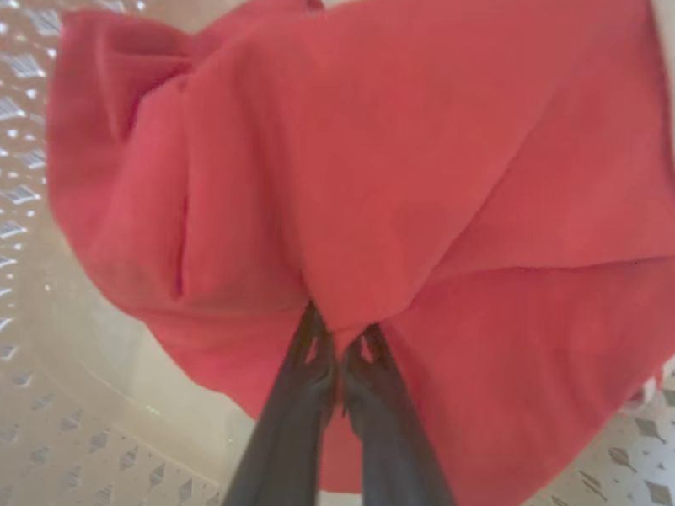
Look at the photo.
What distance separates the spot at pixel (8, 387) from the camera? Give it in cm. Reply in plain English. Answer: The spot at pixel (8, 387) lies at roughly 13.9 cm from the camera.
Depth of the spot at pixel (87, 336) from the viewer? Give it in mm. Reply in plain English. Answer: The spot at pixel (87, 336) has a depth from the camera of 156 mm.
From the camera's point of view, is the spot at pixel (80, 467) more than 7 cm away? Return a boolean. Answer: true
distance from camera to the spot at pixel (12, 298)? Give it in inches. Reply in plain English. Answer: From the lens, the spot at pixel (12, 298) is about 5.6 in away.
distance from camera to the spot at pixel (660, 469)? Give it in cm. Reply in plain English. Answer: Seen from the camera, the spot at pixel (660, 469) lies at a depth of 11.4 cm.
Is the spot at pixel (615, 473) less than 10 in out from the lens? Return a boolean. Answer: true
